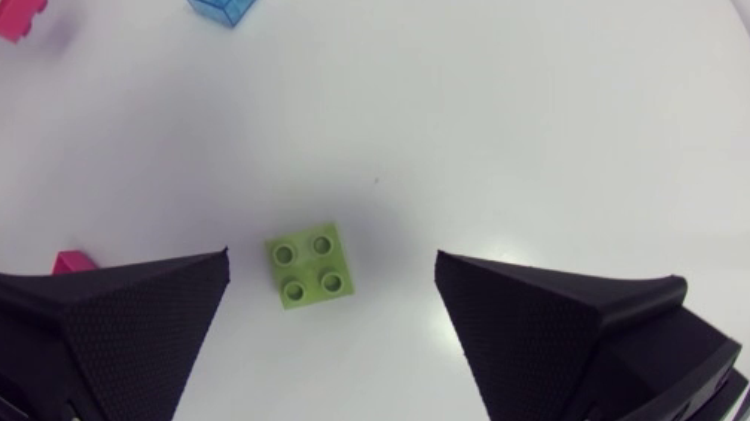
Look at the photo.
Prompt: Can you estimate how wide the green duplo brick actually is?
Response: about 3.2 cm

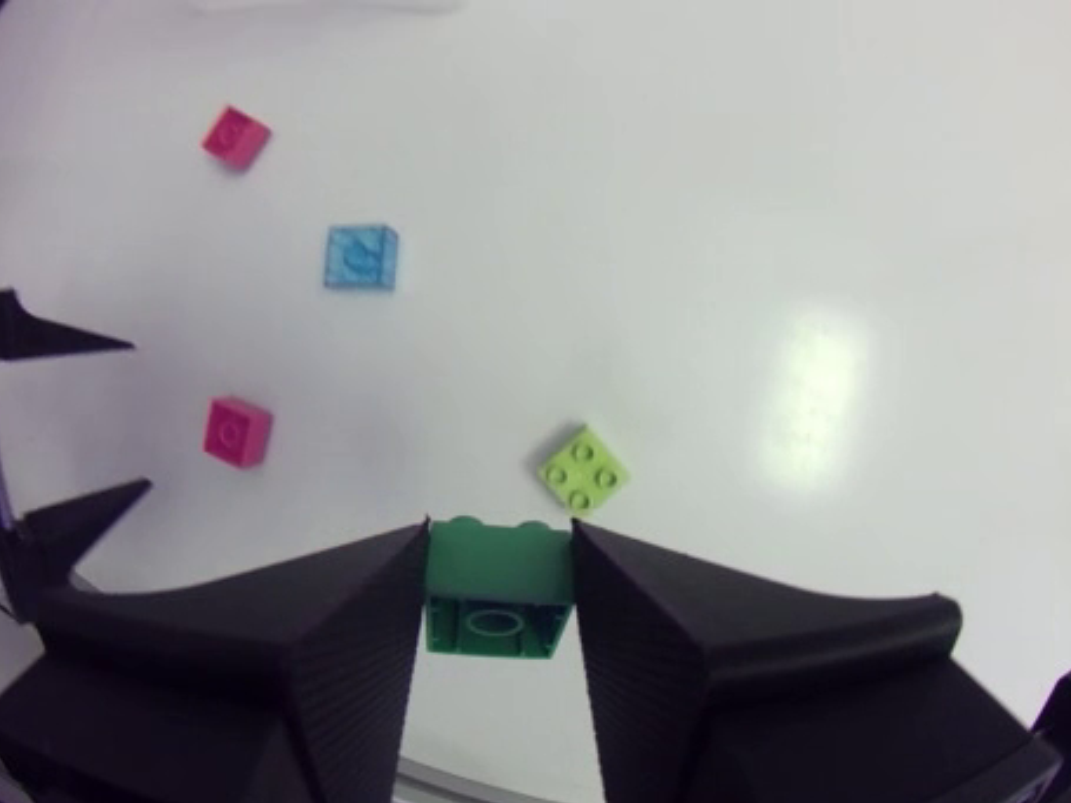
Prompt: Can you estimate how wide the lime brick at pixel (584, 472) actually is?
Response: about 3.3 cm

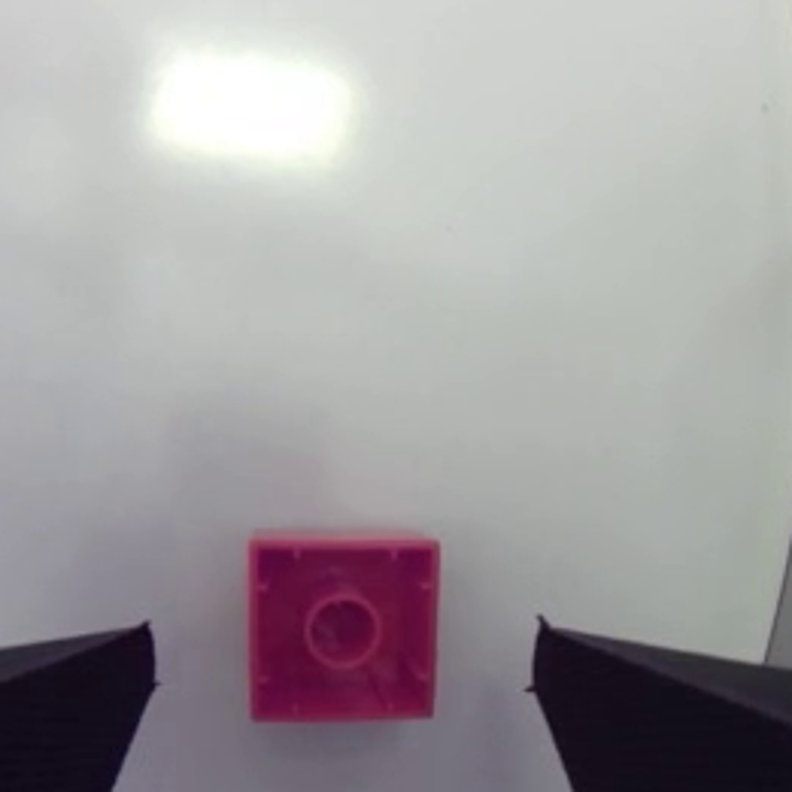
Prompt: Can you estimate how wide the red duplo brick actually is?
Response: about 3.2 cm

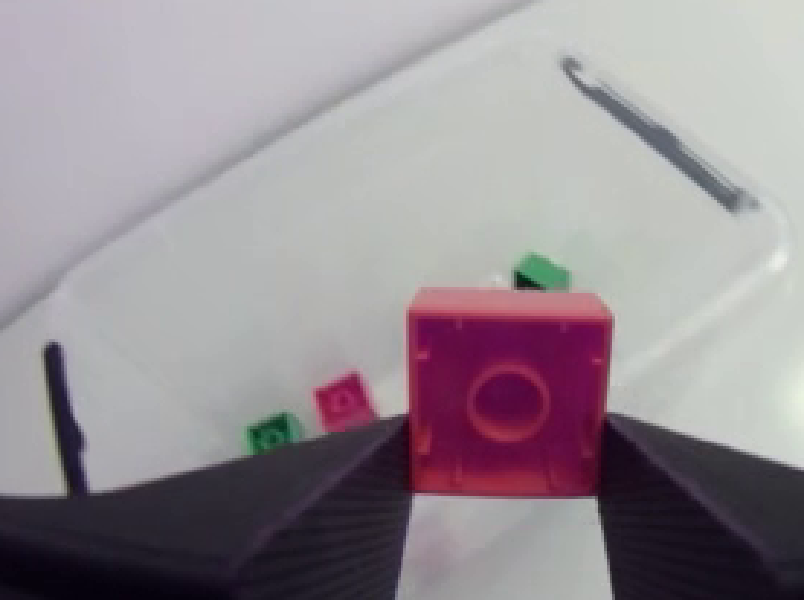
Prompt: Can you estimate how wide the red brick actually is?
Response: about 3.0 cm

